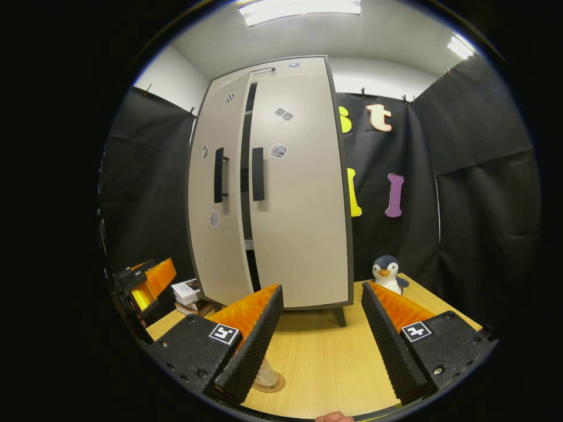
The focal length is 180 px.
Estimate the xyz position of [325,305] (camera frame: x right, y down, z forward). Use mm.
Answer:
(101, 269, 378)

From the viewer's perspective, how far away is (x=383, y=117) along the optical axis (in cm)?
81.3

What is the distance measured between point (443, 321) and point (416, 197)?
1041 mm

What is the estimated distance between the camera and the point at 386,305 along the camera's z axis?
0.089 meters

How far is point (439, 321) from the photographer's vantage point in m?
0.044

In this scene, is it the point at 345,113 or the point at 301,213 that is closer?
the point at 301,213

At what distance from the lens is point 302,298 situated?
15.25 inches

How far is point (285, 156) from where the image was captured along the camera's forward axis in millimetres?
392

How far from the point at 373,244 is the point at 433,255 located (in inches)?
18.20

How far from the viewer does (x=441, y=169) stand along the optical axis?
0.691m

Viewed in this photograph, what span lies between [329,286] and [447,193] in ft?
3.118

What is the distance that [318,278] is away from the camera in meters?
0.384

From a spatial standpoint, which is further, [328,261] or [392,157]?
[392,157]

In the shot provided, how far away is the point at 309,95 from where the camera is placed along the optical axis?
15.50 inches

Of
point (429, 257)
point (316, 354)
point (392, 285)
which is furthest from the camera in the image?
point (429, 257)

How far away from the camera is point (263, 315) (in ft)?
0.319

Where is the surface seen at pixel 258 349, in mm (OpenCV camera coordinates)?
(-20, 90, 70)

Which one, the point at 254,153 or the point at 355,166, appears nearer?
the point at 254,153

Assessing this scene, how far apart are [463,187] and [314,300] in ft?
3.252

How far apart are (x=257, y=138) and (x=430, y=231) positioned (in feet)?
3.550

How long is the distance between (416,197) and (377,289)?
3.272 feet

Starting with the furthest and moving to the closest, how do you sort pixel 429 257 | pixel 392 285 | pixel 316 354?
pixel 429 257 → pixel 392 285 → pixel 316 354

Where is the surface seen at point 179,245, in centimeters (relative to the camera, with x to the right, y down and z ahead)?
(-53.3, 17.9, 76.4)
